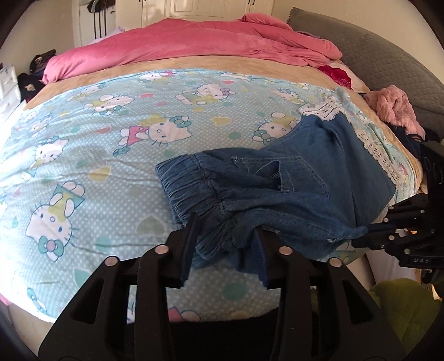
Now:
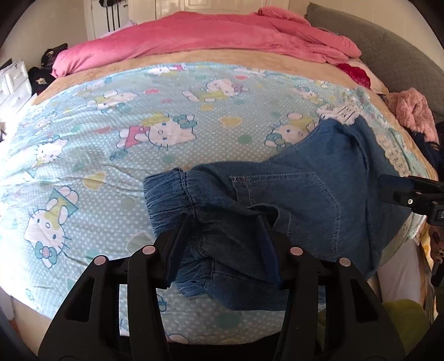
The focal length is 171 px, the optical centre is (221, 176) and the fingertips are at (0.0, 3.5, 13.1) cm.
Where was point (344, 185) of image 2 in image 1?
[328, 168]
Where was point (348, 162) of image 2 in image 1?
[330, 151]
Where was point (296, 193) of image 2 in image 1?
[287, 174]
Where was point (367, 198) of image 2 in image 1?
[349, 180]
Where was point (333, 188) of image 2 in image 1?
[319, 170]
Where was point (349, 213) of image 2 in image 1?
[335, 191]
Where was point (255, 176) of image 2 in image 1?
[251, 158]
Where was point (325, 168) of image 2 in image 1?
[309, 156]
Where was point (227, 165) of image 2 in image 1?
[227, 150]
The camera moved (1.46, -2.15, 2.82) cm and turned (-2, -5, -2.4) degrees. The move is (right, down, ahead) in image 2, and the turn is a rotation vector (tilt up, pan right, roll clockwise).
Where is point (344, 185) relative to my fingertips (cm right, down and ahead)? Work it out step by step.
In image 1: (328, 168)
Lens distortion: too large to triangulate
Estimated depth: about 17.6 cm
Right of the camera: about 15.5 cm
Down from the camera: about 1.1 cm
From the fingertips = (right, down, depth) - fingertips = (15.5, 1.1, 17.6) - (0.0, 3.5, 13.1) = (15.5, -2.4, 4.5) cm
If I closed now, would that point be between the fingertips? no
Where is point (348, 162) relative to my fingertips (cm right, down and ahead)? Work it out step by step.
In image 1: (330, 151)
Lens distortion: large, but it mostly cancels out here
With the camera's turn undone = (330, 151) rotated by (2, 5, 2.4) degrees = (354, 148)
Parallax in y = 148 - 162 = -14 px
Pixels from centre = 148 - 176 = -28 px
Depth = (focal length * move down - pixels from centre * move ahead) / parallax = (171 * (-2.15) - (-28) * 2.82) / (-14) = (-367.65 - (-78.96)) / (-14) = -288.69 / (-14) = 20.6 cm
Right of the camera: about 19.3 cm
Down from the camera: about -2.3 cm
From the fingertips = (right, down, depth) - fingertips = (19.3, -2.3, 20.6) - (0.0, 3.5, 13.1) = (19.3, -5.8, 7.5) cm
If I closed now, would that point be between the fingertips? no
